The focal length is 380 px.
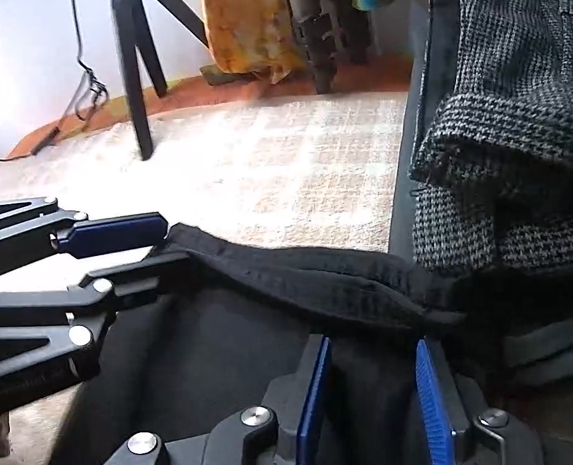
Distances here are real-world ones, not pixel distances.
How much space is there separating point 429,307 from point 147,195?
0.770ft

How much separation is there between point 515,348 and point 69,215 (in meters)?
0.204

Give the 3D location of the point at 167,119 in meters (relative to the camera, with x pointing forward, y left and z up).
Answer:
(0.351, 0.122, 0.109)

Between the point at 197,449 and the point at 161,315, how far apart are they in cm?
10.4

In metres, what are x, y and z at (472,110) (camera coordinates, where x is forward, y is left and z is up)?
(0.089, -0.048, 0.033)

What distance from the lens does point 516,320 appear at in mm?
101

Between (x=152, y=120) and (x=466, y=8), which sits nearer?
(x=466, y=8)

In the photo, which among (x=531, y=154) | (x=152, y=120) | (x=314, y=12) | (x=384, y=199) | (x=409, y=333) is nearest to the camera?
(x=531, y=154)

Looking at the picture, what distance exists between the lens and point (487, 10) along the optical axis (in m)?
0.137

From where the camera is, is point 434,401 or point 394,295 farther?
point 394,295

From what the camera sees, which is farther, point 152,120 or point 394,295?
point 152,120

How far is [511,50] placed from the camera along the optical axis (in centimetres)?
12.7

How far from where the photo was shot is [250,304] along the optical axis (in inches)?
6.29

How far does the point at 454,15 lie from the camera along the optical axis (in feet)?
0.513

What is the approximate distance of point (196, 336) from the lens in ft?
0.523

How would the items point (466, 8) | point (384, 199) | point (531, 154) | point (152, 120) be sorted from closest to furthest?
point (531, 154) < point (466, 8) < point (384, 199) < point (152, 120)

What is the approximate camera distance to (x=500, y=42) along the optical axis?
130 millimetres

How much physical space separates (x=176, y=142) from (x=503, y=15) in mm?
269

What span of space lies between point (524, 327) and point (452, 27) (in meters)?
0.144

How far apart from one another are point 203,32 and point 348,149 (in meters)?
0.199

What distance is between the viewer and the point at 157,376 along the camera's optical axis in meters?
0.151

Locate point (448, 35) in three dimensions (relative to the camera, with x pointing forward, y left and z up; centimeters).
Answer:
(15.1, -7.2, 9.5)

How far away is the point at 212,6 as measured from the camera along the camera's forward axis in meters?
0.255
